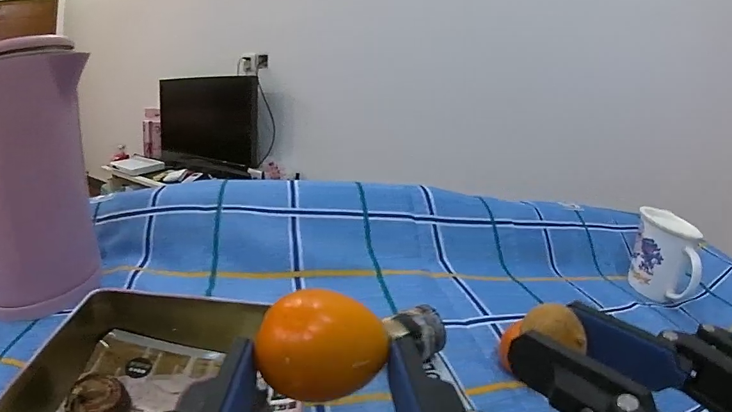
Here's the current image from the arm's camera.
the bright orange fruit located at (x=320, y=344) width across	3.7 cm.
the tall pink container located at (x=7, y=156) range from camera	22.1 cm.
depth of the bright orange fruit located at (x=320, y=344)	10.6 cm.
